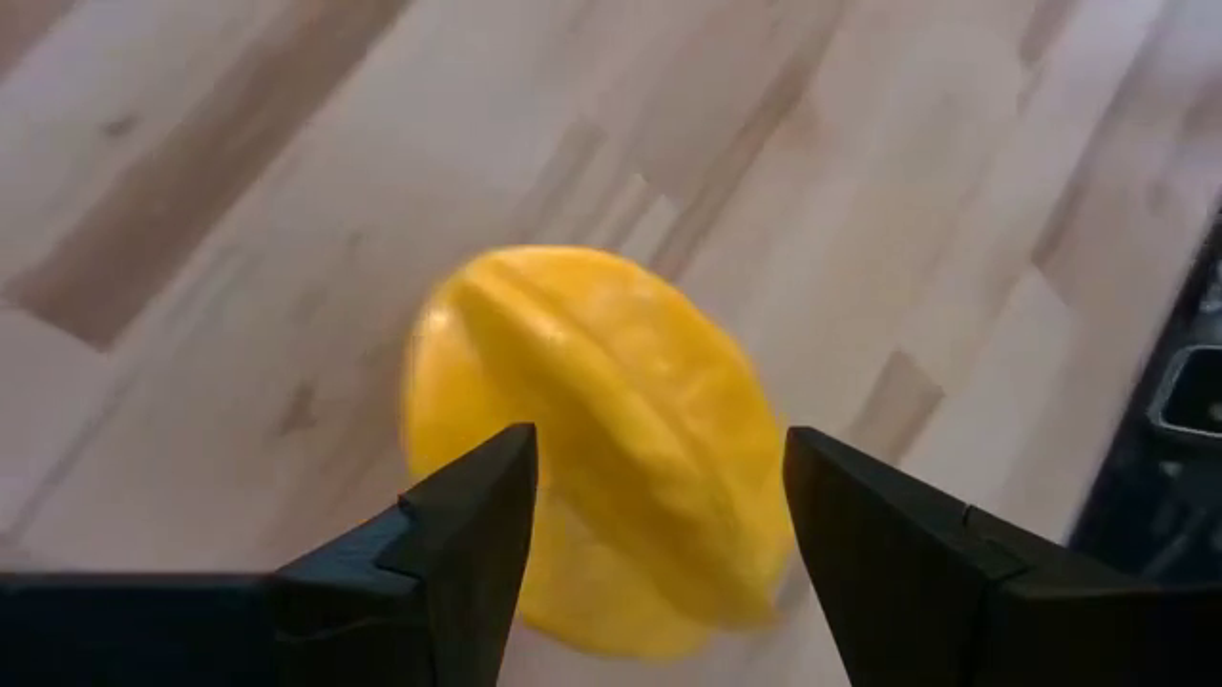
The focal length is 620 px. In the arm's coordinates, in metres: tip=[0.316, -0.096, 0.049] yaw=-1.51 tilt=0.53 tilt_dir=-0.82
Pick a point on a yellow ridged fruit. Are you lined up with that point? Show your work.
Yellow ridged fruit: at (562, 344)
Where the gripper would land: (623, 438)
Error right in the picture ≈ -0.010 m
Error up in the picture ≈ 0.020 m
Picture right, in the arm's axes = (cos(yaw), sin(yaw)) = (cos(-1.51), sin(-1.51)) = (0.061, -0.998)
Picture up, in the arm's axes = (-sin(yaw), cos(yaw)) = (0.998, 0.061)
Move = error right * picture right + error up * picture up = -0.010 * (0.061, -0.998) + 0.020 * (0.998, 0.061) = (0.019, 0.011) m
Goal = tip + move = (0.316, -0.096) + (0.019, 0.011) = (0.335, -0.085) m
Length of the move = sqrt(0.019^2 + 0.011^2) = 0.022 m
Lined up (within 0.02 m)? 0.022 >= 0.02, so no
